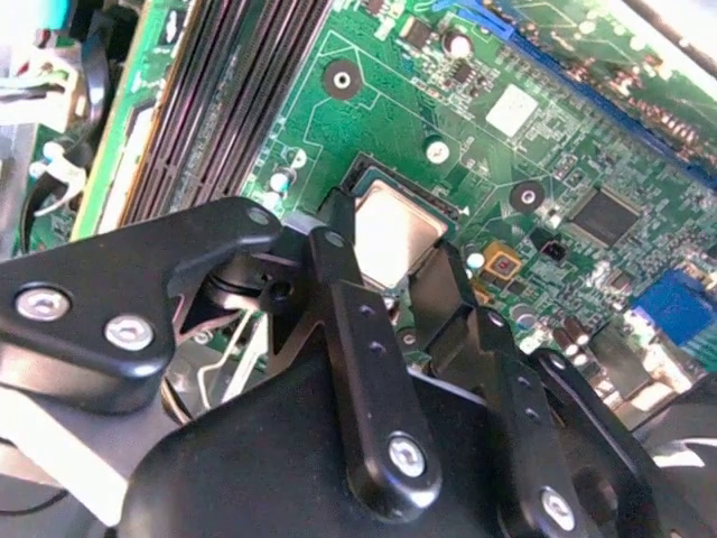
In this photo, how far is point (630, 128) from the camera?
5.34 inches

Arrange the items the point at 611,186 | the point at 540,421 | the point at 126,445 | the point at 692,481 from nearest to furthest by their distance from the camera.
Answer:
the point at 126,445 → the point at 540,421 → the point at 692,481 → the point at 611,186

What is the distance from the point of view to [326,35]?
132mm

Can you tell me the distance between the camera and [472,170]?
153mm

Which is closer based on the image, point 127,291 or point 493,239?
point 127,291

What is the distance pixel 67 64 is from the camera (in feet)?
0.38

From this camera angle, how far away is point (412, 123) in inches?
5.69

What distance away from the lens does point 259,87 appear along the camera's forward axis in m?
0.14

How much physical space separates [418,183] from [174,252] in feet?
0.31

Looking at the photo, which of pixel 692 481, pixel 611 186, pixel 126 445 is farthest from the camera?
pixel 611 186

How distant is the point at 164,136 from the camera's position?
142 millimetres

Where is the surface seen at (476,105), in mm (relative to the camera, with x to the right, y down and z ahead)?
(38, -51, 141)

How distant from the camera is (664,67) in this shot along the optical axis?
7.3 centimetres

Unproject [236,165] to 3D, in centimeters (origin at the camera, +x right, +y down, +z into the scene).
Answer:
(-4.1, -3.4, 14.9)

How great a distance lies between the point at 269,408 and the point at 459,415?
1.51 inches

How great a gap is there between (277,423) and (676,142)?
0.413 ft

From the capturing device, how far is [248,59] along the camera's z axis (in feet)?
0.43

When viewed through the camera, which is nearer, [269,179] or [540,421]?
[540,421]

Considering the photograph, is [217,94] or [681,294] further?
[681,294]

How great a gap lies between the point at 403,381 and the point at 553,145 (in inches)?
4.30

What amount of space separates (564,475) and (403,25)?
0.401 feet

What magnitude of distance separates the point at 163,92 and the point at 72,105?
0.02 metres

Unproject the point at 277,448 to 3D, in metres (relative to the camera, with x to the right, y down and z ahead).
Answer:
(-0.011, 0.026, 0.062)
